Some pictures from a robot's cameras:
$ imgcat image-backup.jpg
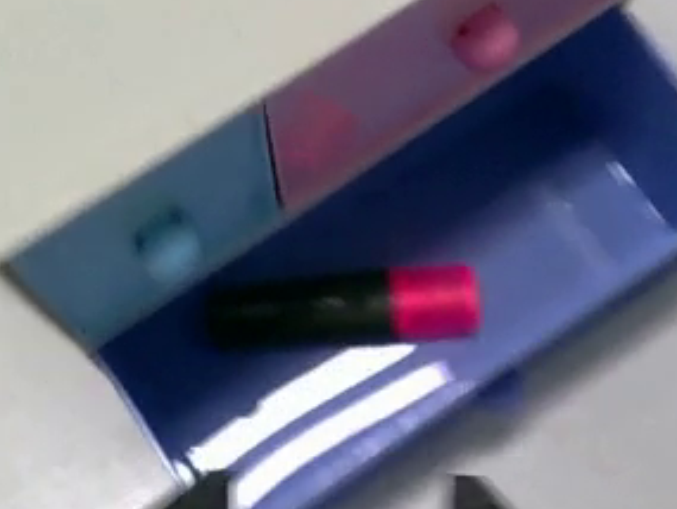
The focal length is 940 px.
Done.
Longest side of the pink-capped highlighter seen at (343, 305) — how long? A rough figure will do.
11 cm
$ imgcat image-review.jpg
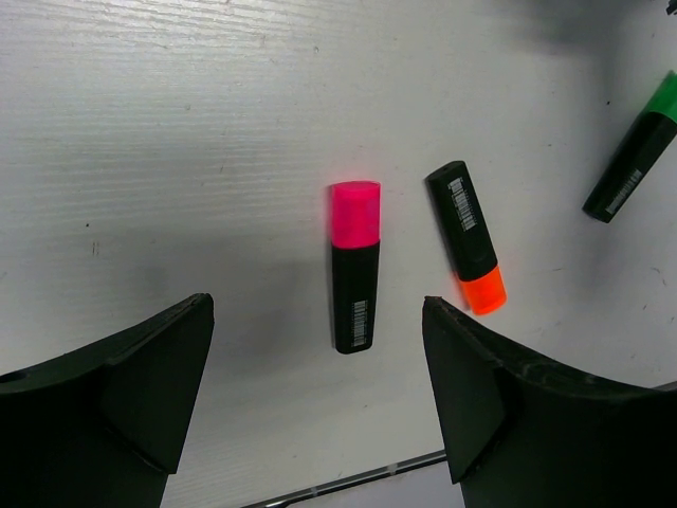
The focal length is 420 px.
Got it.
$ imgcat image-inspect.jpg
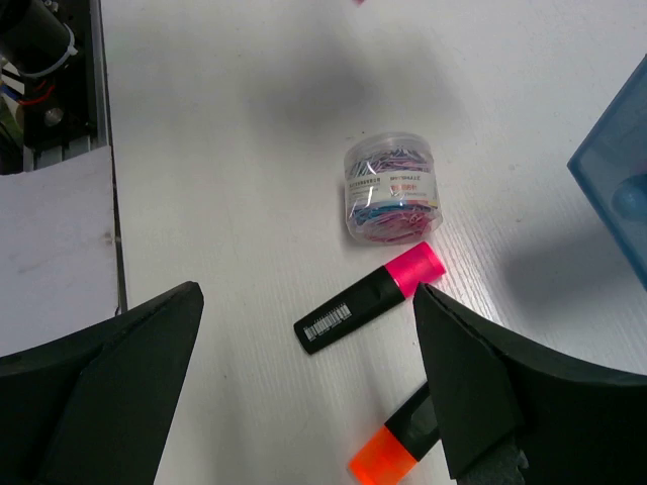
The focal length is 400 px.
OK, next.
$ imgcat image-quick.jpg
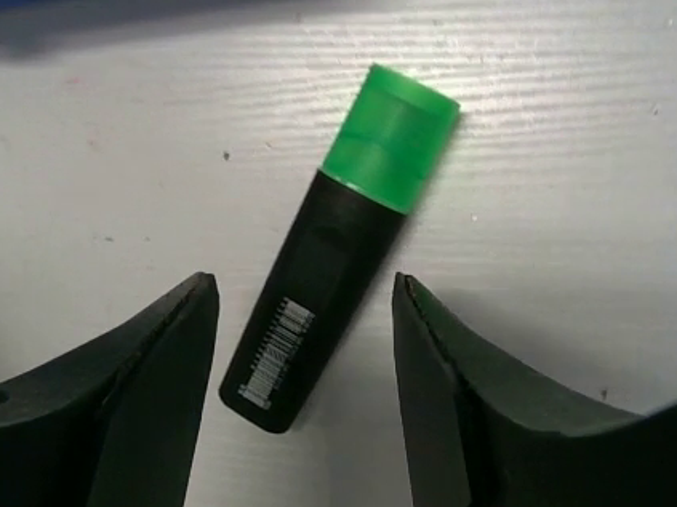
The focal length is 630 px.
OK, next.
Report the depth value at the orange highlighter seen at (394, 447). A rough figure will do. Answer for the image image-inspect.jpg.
23 cm
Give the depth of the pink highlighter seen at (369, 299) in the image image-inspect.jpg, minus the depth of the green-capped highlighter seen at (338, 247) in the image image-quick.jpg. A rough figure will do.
9 cm
